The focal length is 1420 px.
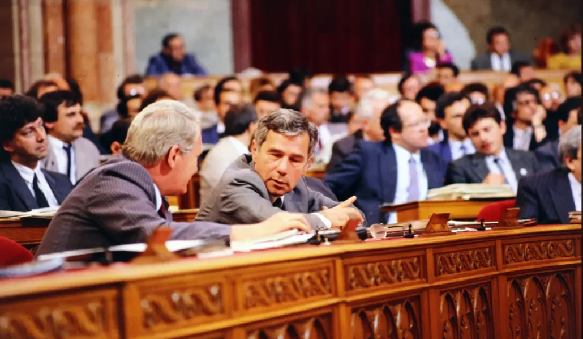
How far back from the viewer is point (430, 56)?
1766 centimetres

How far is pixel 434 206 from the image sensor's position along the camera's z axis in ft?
31.1

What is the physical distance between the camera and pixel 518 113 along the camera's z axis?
13865 mm

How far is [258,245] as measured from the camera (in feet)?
14.5

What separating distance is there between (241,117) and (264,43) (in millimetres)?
12516

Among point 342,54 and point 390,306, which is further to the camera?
point 342,54

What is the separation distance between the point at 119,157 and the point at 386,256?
1.01 meters

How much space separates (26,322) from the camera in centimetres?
290

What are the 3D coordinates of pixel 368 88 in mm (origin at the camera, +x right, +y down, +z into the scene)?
(877, -922, 16120)

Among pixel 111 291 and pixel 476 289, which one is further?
pixel 476 289

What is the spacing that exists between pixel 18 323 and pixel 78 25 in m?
14.1

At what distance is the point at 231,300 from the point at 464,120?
7.80 m

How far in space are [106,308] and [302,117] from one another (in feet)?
9.18

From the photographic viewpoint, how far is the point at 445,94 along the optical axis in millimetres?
13149

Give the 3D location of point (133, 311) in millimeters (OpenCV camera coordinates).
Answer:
(-359, 322, 3221)

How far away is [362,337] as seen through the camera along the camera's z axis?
4490 millimetres

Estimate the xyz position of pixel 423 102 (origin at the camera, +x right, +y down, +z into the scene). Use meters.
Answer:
(1.34, -0.68, 14.46)

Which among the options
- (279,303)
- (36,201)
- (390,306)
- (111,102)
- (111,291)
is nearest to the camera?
(111,291)

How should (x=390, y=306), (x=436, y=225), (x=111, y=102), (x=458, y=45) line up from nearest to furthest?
(x=390, y=306) → (x=436, y=225) → (x=111, y=102) → (x=458, y=45)

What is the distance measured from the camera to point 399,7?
2359 cm

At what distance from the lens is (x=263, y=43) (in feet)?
75.2

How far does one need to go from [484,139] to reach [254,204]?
5.78m

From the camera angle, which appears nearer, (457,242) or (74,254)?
(74,254)
